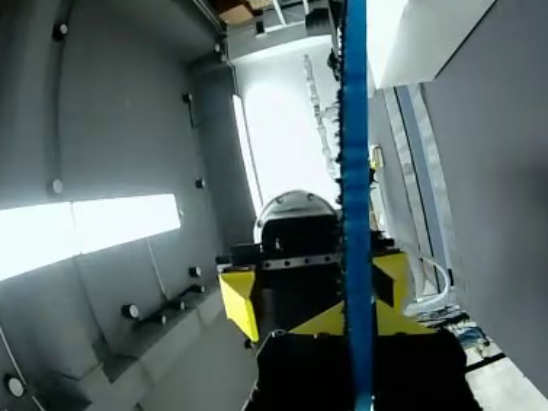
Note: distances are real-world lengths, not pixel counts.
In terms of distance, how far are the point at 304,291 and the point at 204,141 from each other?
5.172 metres

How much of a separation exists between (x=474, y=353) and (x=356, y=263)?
3945mm

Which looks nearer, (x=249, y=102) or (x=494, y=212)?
(x=494, y=212)

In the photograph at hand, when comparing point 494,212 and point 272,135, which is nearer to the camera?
point 494,212

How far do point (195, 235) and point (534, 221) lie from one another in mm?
4571

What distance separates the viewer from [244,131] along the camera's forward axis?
16.158 ft

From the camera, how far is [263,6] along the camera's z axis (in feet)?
13.299

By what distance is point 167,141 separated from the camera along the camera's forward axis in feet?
13.993

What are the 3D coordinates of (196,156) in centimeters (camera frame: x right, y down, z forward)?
(-134.6, -80.8, 508.5)

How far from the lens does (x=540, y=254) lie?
32.0 cm

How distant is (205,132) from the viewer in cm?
510.5

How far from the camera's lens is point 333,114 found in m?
3.807

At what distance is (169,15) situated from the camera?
3.506 m

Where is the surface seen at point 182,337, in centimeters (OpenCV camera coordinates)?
(-103.5, 135.0, 291.0)

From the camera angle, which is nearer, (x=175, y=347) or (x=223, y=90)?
(x=175, y=347)

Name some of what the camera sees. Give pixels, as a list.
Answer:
- insole (355,167)

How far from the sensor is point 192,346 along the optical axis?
365.5 cm

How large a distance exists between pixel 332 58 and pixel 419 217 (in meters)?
3.812
